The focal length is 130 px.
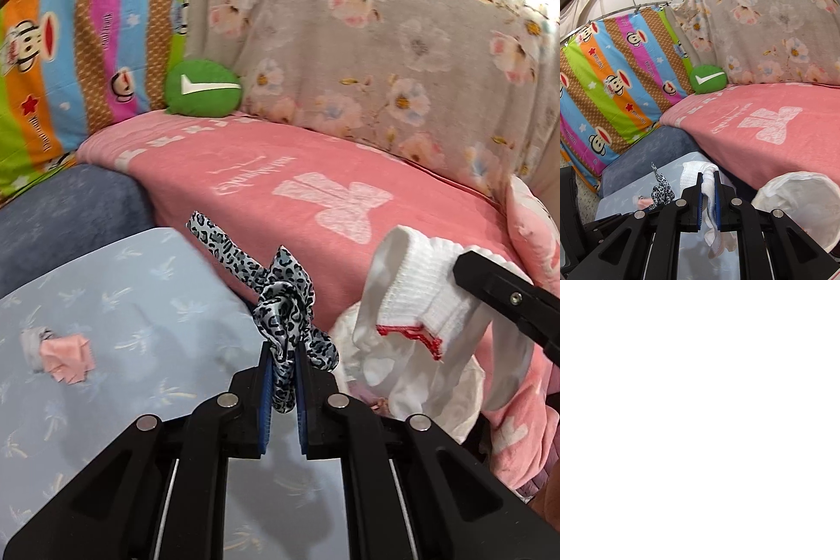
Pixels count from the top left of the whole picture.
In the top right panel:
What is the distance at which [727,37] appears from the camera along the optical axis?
0.809 metres

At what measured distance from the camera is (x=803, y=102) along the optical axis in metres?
0.475

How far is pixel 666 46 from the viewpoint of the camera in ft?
3.195

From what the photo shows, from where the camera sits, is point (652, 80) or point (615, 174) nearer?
point (615, 174)

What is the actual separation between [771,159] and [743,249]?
379 mm

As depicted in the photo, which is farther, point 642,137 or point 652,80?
point 642,137

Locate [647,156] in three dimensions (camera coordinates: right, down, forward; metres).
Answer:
(-0.328, 0.104, 0.782)

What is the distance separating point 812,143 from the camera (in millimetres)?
299

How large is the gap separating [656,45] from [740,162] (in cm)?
115.2

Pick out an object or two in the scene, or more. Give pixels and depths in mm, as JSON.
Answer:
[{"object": "pink blanket", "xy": [782, 124], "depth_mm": 429}, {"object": "white-lined trash bin", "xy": [802, 206], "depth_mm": 313}, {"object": "green round pillow", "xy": [708, 80], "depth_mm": 1162}, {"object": "striped monkey-print quilt", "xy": [610, 86], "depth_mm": 779}, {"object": "white sock", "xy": [707, 187], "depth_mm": 106}]

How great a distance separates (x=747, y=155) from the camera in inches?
17.83

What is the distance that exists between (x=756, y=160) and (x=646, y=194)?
44.1 centimetres

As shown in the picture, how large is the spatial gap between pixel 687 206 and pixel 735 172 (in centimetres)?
55.3

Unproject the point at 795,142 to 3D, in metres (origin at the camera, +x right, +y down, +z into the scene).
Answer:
(0.296, 0.005, 0.341)

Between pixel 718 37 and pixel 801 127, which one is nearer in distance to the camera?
pixel 801 127

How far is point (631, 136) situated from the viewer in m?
1.006

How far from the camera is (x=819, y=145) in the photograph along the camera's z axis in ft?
0.925

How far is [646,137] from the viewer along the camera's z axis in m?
1.075
